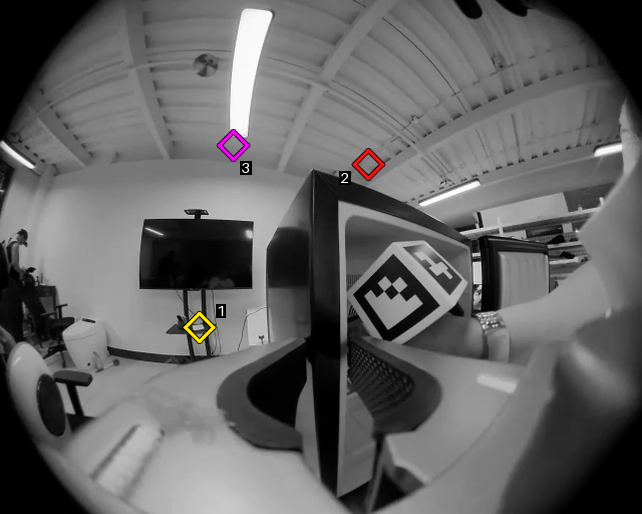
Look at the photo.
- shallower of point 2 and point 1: point 1
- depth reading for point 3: 1.60 meters
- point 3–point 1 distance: 2.32 meters
